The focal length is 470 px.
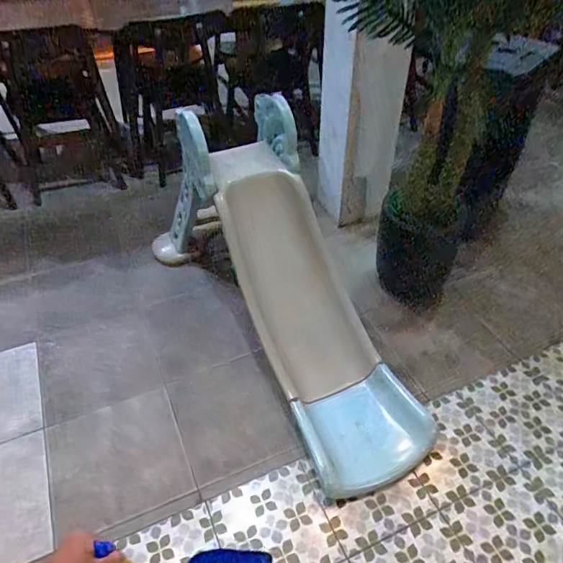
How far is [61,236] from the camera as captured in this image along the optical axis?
2387mm

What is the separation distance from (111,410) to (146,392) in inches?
5.47

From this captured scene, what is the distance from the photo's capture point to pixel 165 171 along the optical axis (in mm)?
2019

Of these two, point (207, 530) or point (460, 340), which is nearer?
point (207, 530)

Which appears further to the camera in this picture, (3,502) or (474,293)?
(474,293)

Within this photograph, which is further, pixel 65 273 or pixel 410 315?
pixel 65 273

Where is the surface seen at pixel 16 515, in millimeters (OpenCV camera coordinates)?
(-762, 673, 1338)

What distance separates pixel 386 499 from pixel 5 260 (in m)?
2.098

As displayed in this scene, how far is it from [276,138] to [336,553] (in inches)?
52.13

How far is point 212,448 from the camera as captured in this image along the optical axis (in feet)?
4.874

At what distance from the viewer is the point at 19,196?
2.205 metres

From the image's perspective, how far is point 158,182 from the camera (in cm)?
210.4

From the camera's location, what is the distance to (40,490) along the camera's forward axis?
4.539ft

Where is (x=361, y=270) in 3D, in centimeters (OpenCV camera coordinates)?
(33.1, -4.6, 192.2)

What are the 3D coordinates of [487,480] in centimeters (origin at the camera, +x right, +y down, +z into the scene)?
(60.9, 59.0, 138.1)

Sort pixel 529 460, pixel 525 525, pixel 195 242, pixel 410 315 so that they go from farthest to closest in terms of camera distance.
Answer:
pixel 195 242, pixel 410 315, pixel 529 460, pixel 525 525

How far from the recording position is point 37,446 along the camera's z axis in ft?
4.816

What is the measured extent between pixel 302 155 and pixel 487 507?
71.12 inches

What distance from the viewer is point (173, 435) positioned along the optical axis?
152.0 centimetres

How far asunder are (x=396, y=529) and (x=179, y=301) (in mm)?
1196

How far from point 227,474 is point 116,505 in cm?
33.1

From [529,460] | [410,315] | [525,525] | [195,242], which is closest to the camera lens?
[525,525]

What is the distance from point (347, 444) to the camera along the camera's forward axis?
1450 mm
